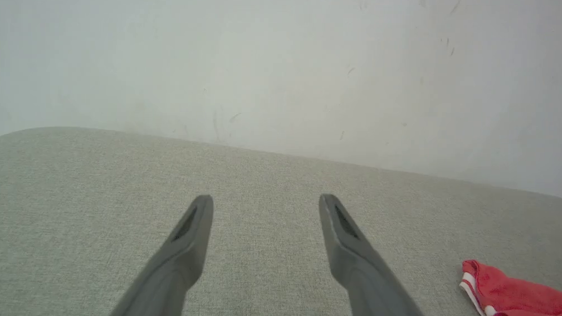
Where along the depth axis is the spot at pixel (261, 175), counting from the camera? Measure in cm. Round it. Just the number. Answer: 35
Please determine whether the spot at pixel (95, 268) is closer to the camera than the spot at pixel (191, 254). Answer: No
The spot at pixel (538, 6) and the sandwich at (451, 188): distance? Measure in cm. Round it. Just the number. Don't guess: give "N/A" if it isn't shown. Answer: N/A
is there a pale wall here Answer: Yes
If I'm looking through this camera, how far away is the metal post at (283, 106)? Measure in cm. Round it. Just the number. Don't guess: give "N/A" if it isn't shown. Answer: N/A
